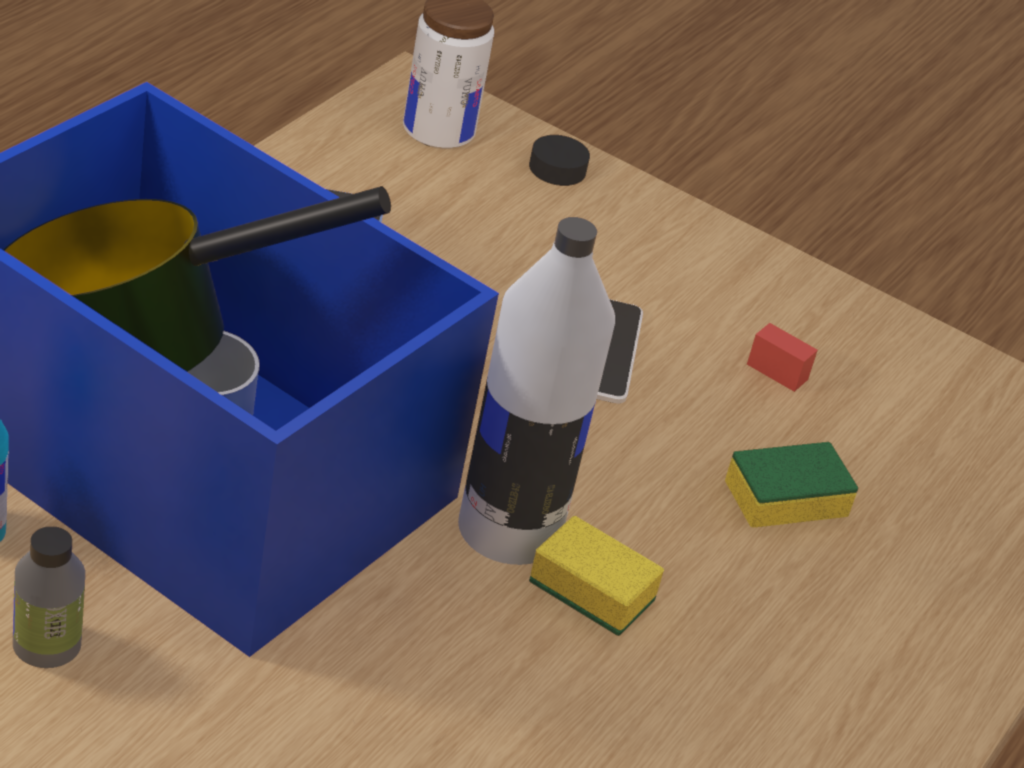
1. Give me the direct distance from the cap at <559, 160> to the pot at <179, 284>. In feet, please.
2.0
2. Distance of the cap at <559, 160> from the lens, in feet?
7.4
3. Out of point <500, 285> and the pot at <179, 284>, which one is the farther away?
point <500, 285>
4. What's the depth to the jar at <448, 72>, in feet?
7.2
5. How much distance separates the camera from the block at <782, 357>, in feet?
6.7
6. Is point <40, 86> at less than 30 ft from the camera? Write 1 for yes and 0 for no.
1
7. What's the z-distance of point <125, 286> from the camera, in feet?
5.6
